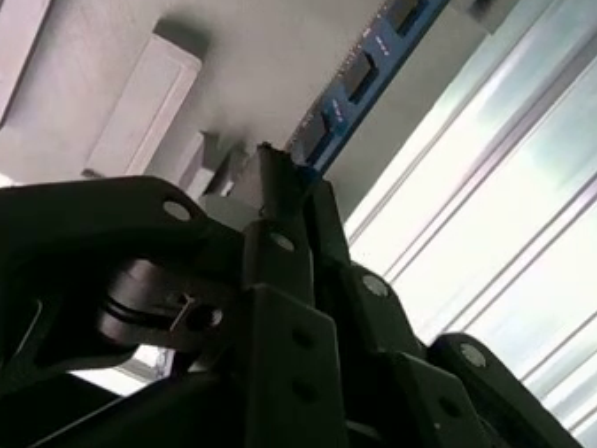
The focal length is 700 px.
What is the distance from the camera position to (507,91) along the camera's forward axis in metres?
0.239

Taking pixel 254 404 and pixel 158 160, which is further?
pixel 158 160

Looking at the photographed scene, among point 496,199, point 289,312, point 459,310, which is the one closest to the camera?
point 289,312

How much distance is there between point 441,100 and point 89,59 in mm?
116

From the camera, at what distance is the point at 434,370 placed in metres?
0.103

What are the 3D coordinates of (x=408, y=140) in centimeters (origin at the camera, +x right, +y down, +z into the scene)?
(3.7, -2.8, 24.6)

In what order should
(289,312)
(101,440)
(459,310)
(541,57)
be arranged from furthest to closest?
(459,310) → (541,57) → (289,312) → (101,440)

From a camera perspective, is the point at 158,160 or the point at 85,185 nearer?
the point at 85,185

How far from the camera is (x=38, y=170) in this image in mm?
236

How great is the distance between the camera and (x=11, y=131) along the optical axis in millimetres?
228

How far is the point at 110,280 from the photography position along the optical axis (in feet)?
0.339

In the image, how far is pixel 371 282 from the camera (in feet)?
0.427

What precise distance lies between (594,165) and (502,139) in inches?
1.40

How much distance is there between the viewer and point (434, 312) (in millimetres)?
284

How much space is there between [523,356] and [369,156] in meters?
0.118

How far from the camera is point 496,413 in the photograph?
0.112 meters

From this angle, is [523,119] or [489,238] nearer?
[523,119]

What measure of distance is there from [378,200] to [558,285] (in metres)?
0.082

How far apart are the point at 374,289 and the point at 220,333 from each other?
0.114ft

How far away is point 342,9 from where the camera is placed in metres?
0.216

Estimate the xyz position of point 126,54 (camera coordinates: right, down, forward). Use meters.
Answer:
(-0.054, -0.053, 0.218)

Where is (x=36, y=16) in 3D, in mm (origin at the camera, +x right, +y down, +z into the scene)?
(-77, -61, 202)

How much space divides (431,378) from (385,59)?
0.250 ft
